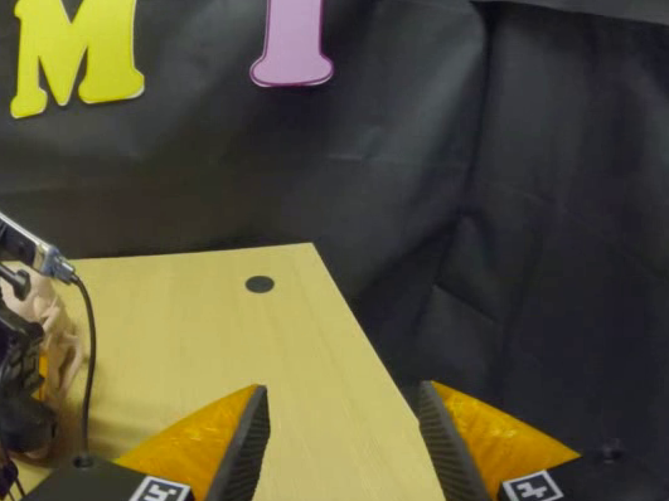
Question: how far is the point at [146, 247] from the point at [371, 194] in real life
A: 25.4 cm
B: 51.0 cm
Answer: B: 51.0 cm

Question: How far away does the point at [282, 49] sit from the point where this was shot?
A: 193.0 cm
B: 110.9 cm
C: 36.6 cm
D: 63.7 cm
Answer: D: 63.7 cm

Question: Is it the case that the point at [146, 247] is closer to the camera than the point at [265, 310]?
A: No
B: Yes
Answer: A: No

Question: Which of the point at [320, 499] and the point at [316, 5] is at the front, depth-wise?
A: the point at [316, 5]
B: the point at [320, 499]
Answer: B: the point at [320, 499]

Question: Let me know the depth of the point at [634, 421].
A: 82.2 cm
B: 58.3 cm
C: 116.0 cm
D: 163.7 cm
Answer: B: 58.3 cm

